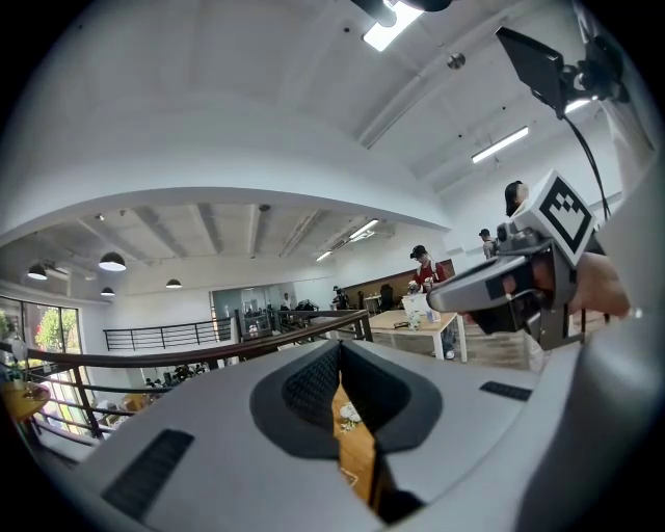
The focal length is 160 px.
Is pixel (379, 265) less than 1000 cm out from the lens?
Yes.
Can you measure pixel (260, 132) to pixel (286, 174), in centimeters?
67.2
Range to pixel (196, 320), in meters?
4.064
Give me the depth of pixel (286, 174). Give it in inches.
52.9
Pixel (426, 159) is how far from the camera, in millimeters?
2702
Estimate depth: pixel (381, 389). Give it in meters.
0.067
